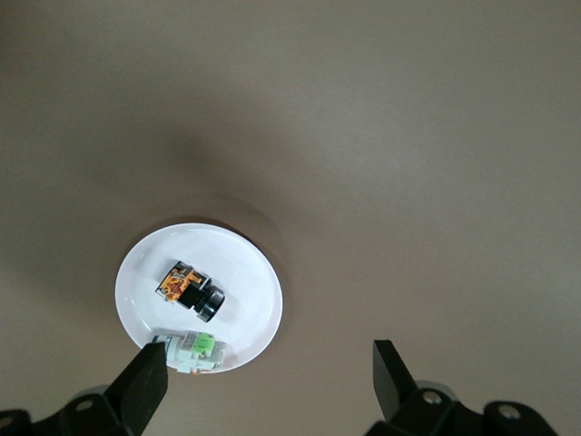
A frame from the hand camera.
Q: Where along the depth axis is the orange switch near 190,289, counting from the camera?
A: 14.5 inches
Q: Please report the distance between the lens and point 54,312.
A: 16.0 inches
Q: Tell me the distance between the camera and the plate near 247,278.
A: 15.5 inches
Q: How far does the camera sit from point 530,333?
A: 16.6 inches
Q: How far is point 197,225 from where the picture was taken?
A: 14.3 inches
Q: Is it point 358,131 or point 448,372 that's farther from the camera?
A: point 448,372
